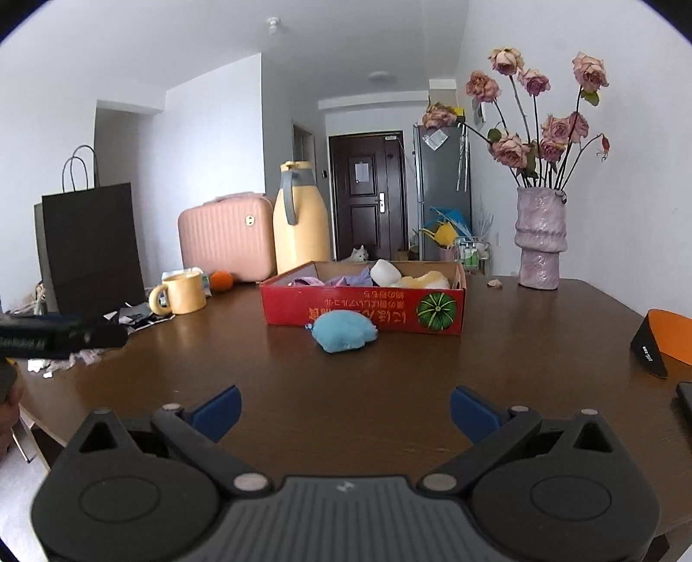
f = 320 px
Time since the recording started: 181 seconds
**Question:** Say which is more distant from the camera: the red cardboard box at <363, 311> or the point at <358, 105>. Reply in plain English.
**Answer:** It's the point at <358, 105>.

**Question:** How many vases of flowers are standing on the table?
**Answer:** There is one vase of flowers on the table.

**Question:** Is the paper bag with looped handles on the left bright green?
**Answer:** No, the bag with looped handles is black.

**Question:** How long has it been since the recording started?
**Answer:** It has been 181 seconds since the recording started.

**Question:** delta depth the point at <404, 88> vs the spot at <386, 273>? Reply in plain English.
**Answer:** That's about 299.4 centimeters.

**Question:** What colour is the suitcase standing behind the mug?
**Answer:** Pink

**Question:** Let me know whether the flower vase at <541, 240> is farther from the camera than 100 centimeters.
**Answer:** no

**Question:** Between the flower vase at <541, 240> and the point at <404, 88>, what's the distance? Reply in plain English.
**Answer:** About 421.3 centimeters.

